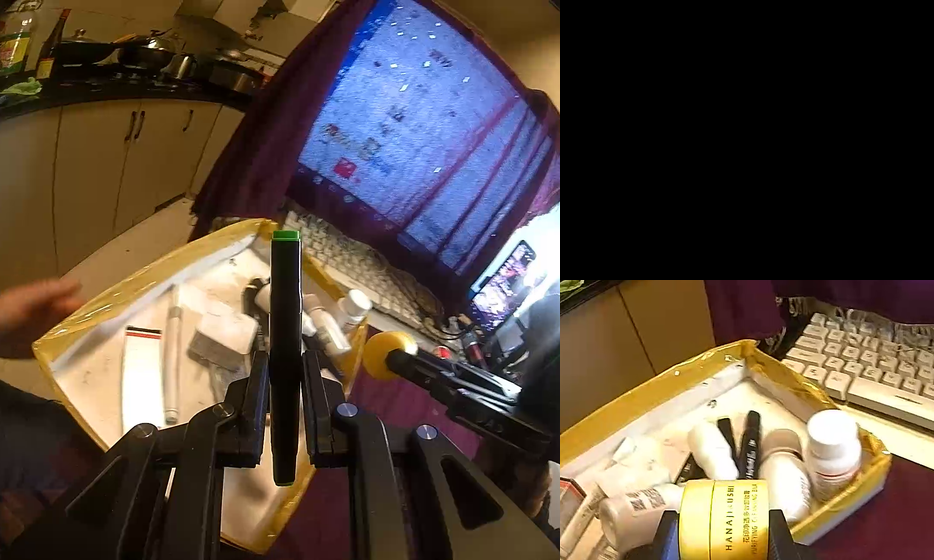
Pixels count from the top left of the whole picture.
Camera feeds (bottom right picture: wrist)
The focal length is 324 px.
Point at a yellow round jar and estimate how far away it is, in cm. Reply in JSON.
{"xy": [725, 527], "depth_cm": 10.8}
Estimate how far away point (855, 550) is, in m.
0.184
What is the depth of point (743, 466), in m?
0.221
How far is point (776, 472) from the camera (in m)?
0.205
